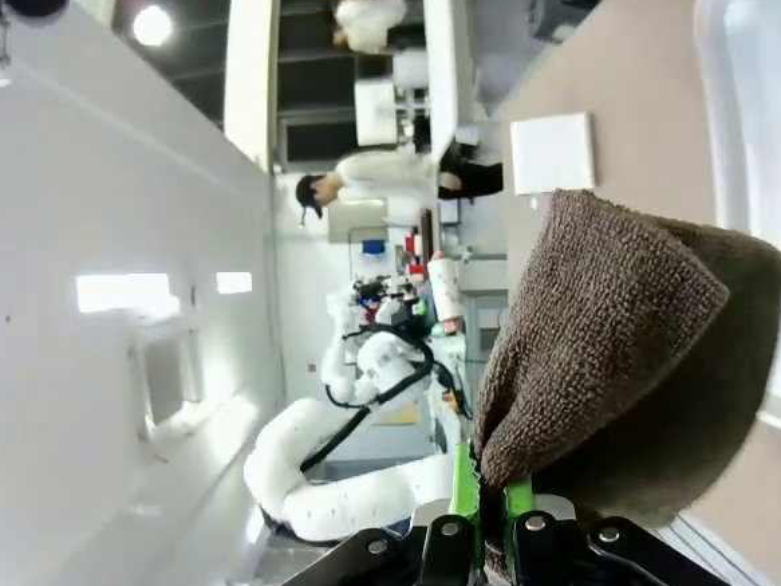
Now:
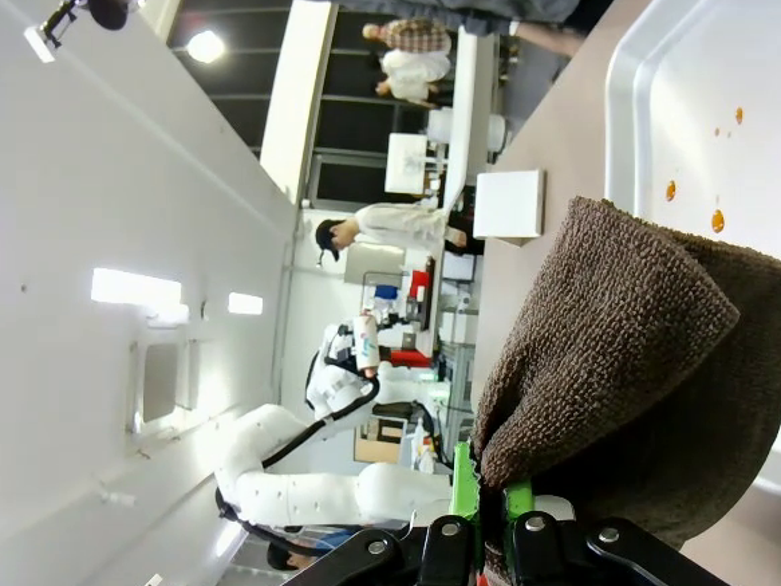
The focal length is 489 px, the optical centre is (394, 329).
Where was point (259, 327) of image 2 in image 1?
[251, 303]
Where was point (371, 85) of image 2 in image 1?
[327, 38]
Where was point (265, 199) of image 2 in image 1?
[238, 172]
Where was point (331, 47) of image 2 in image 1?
[281, 9]
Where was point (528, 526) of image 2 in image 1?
on the gripper
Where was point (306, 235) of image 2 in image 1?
[283, 201]
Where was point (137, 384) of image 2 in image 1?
[141, 388]
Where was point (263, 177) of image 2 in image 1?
[233, 151]
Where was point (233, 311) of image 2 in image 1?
[223, 293]
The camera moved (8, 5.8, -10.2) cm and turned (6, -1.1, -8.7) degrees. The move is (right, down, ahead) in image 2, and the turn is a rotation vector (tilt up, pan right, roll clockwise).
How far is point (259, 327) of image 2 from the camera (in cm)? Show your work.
Match in image 1: (251, 303)
Lens distortion: small
Without the rotation = (251, 303) rotated by (-6, 1.1, 8.7) degrees = (263, 334)
Shift in y = 334 - 327 = 7 px, too small to triangulate
Estimated depth ≈ 507.1 cm
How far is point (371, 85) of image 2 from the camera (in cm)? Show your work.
Match in image 1: (327, 38)
Lens distortion: too large to triangulate
Estimated depth ≈ 576.5 cm
